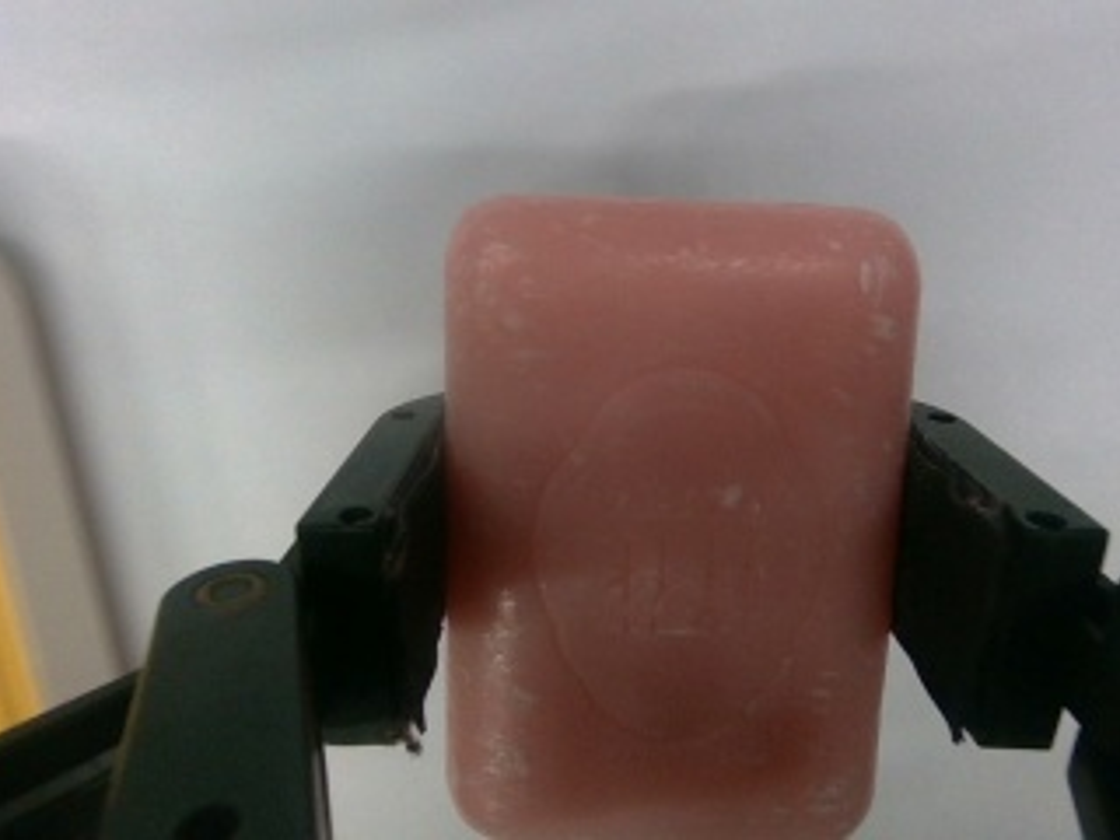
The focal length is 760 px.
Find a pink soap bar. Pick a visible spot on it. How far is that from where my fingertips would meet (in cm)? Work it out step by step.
Where the fingertips would meet: at (646, 463), depth ~ 11.2 cm
Pink soap bar: at (684, 334), depth ~ 7.0 cm
Ahead = object depth - fingertip depth = 7.0 - 11.2 = -4.2 cm
Right of the fingertips ~ 0.0 cm
Down from the fingertips ~ -1.4 cm
Distance = sqrt(ahead**2 + right**2 + down**2) = sqrt((-4.2)**2 + 0.0**2 + (-1.4)**2) = 4.4 cm
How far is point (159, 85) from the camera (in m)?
0.142
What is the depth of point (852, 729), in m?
0.077
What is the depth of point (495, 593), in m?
0.076
